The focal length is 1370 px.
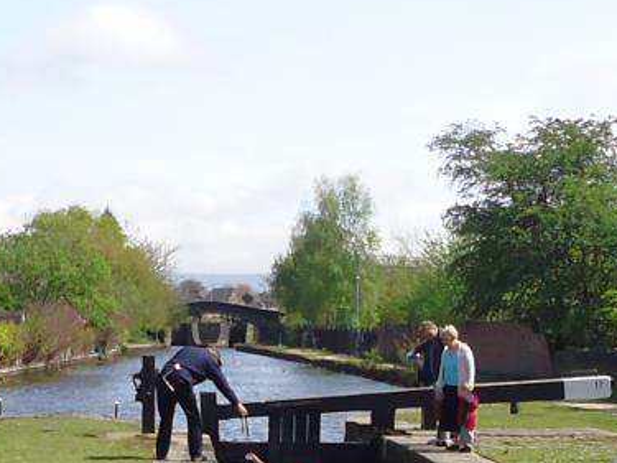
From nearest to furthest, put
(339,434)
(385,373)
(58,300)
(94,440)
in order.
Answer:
(94,440)
(339,434)
(385,373)
(58,300)

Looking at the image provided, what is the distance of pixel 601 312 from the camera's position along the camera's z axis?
41267mm

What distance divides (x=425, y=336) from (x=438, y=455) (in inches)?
143

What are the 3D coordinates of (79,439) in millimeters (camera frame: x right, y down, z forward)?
(-3443, 3126, 20804)

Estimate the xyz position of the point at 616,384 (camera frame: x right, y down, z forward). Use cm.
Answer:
(803, 399, 3554)

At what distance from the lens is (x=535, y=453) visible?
1912cm

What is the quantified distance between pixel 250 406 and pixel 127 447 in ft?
9.38

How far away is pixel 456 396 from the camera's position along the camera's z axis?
1946 cm

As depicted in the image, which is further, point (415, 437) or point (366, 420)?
point (366, 420)

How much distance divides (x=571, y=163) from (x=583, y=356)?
6.47 m

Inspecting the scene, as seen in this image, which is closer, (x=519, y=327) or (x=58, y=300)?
(x=519, y=327)

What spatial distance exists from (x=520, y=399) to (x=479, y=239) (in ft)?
72.2

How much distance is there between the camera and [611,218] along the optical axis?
41.1m

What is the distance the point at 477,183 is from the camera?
142ft

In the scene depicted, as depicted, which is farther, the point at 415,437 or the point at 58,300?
the point at 58,300

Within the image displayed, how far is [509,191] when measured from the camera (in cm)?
4251

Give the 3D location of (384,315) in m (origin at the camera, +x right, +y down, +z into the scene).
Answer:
(4.30, 4.77, 77.93)

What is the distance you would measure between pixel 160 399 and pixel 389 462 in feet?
17.1

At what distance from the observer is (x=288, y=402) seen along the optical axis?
74.3 ft

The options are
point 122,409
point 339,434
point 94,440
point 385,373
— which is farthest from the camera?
point 385,373

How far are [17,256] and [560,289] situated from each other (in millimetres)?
40465

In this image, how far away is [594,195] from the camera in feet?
135

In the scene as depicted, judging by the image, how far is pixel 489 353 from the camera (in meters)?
47.2
